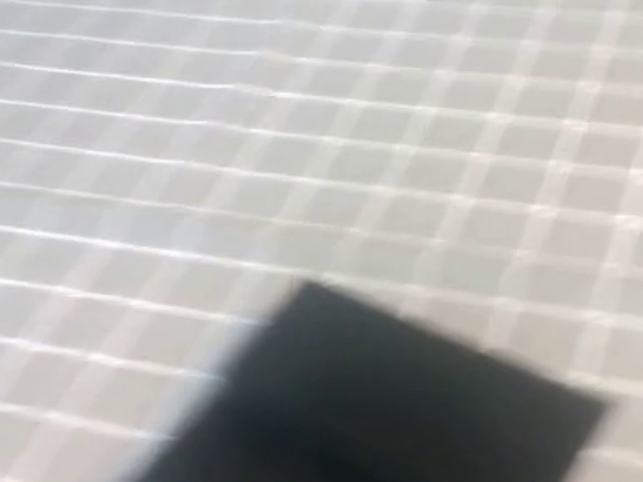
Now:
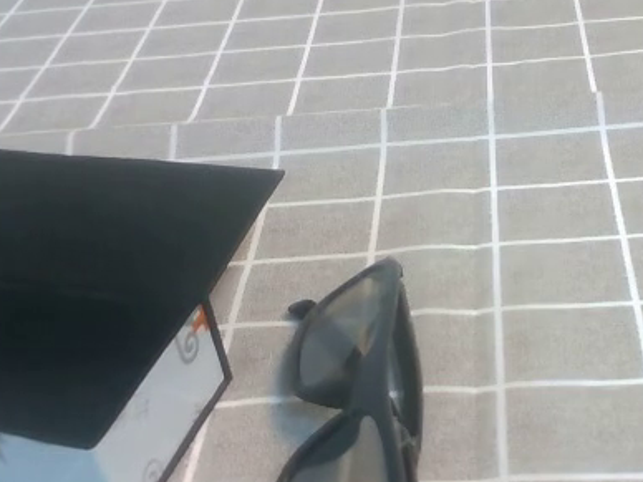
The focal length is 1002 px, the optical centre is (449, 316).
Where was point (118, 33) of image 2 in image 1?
[454, 123]
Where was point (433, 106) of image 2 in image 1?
out of view
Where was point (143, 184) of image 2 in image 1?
[491, 389]
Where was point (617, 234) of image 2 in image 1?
out of view
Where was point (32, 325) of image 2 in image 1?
out of view
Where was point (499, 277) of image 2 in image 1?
out of view
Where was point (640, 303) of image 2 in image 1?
out of view
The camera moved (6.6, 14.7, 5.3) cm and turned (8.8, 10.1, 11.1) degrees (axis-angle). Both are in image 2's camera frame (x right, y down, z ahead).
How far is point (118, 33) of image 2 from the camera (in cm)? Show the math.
In image 1: (454, 123)
Lens distortion: small
Without the rotation = (454, 123) rotated by (-8.8, -10.1, -11.1) degrees = (255, 296)
Parallax in y = 296 − 33 = 263 px
Pixels from centre = 296 − 316 = -20 px
Depth = (focal length × move down − pixels from centre × move ahead) ÷ parallax = (1002 × 14.7 − (-20) × 5.3) ÷ 263 = (14729.4 − (-106)) ÷ 263 = 14835.4 ÷ 263 = 56.4 cm
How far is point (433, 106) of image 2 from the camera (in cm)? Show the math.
In image 1: out of view, so can't triangulate
Estimated depth ≈ 46.9 cm
